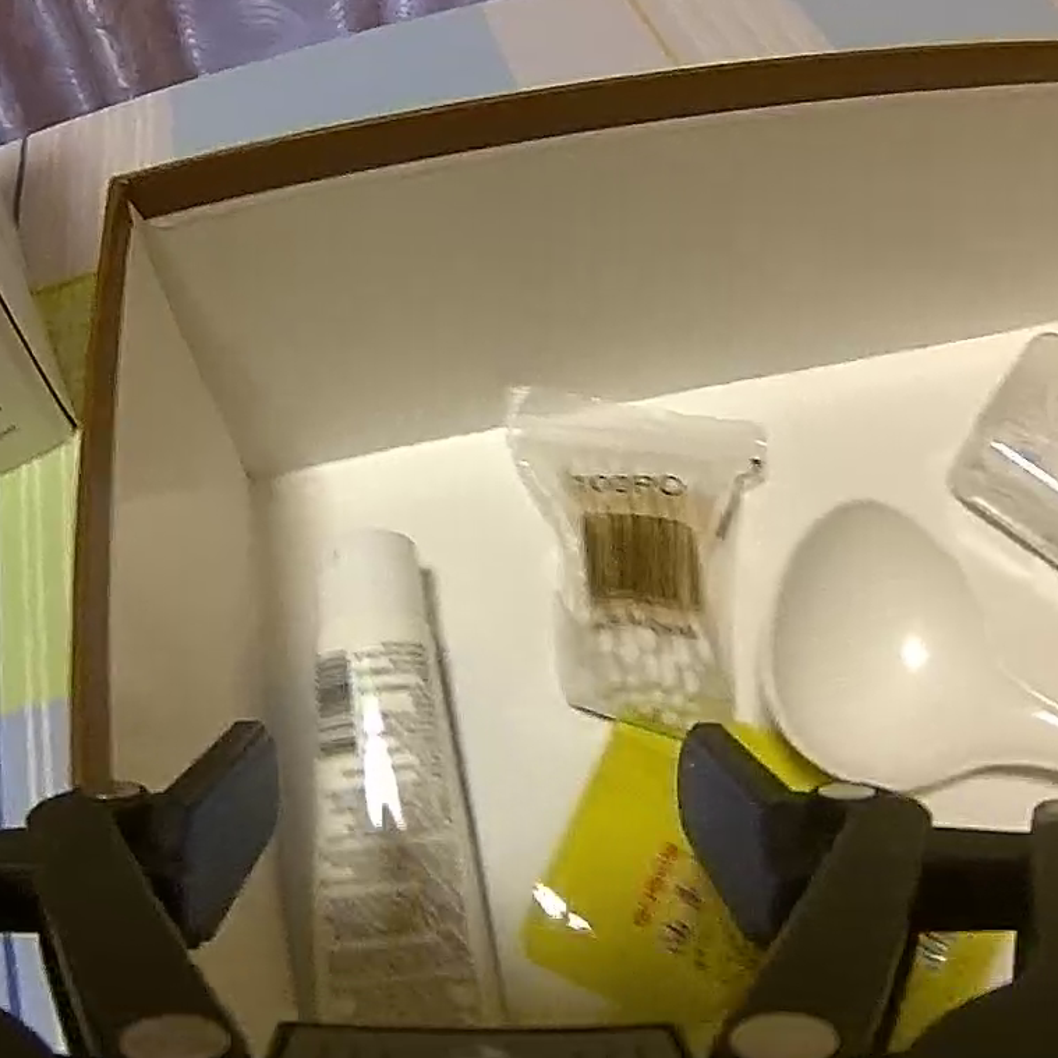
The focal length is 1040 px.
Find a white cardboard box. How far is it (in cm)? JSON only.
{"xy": [166, 386], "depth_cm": 22.7}
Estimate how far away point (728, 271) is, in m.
0.27
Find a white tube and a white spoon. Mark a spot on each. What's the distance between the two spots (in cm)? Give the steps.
White tube: pixel (396, 763), depth ≈ 23.0 cm
White spoon: pixel (891, 651), depth ≈ 24.8 cm
Difference across the image ≈ 12.6 cm
Depth difference = 24.8 − 23.0 = 1.8 cm
Straight-line distance = √(difference across the image² + depth difference²) = √(12.6² + 1.8²) = 12.7 cm
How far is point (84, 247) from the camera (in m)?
0.37
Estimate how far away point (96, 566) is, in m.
0.16
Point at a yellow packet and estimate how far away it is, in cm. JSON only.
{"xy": [626, 888], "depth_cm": 20.9}
